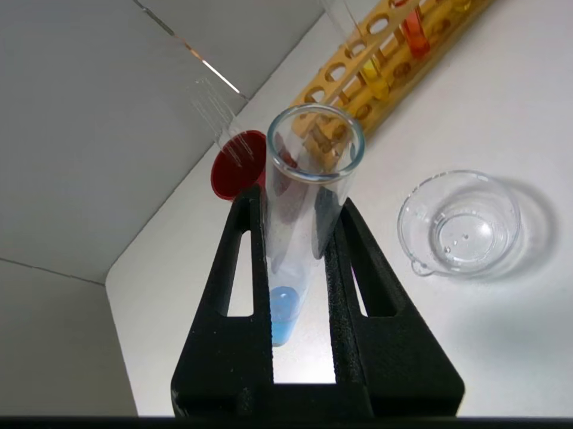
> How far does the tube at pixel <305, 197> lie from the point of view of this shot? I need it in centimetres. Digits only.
9.5
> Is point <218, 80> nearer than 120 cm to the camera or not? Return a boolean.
true
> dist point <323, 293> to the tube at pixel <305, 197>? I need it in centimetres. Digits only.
31.9
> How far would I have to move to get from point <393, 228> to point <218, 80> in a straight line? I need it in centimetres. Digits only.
32.8
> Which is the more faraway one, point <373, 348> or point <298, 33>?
point <298, 33>
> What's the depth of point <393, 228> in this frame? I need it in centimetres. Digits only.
38.5
